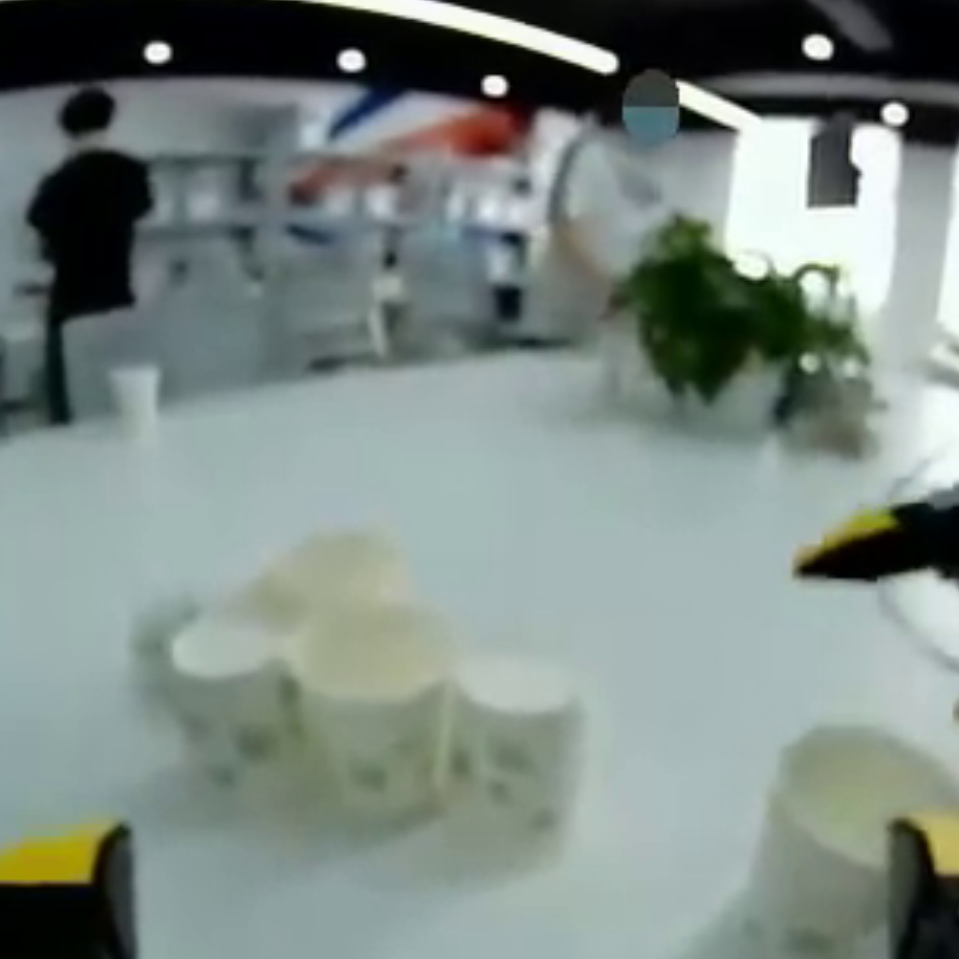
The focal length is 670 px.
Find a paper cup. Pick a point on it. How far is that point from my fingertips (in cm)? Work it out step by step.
Where the fingertips would meet: at (473, 806), depth ≈ 12.4 cm
Paper cup: at (372, 668), depth ≈ 27.1 cm
Forward = object depth - fingertip depth = 27.1 - 12.4 = 14.7 cm
Right of the fingertips ≈ -4.4 cm
Down from the fingertips ≈ -0.1 cm
Total distance = √(forward² + right² + down²) = √(14.7² + (-4.4)² + (-0.1)²) = 15.3 cm
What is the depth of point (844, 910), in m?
0.186
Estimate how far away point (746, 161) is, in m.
4.842
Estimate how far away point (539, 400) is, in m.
1.073
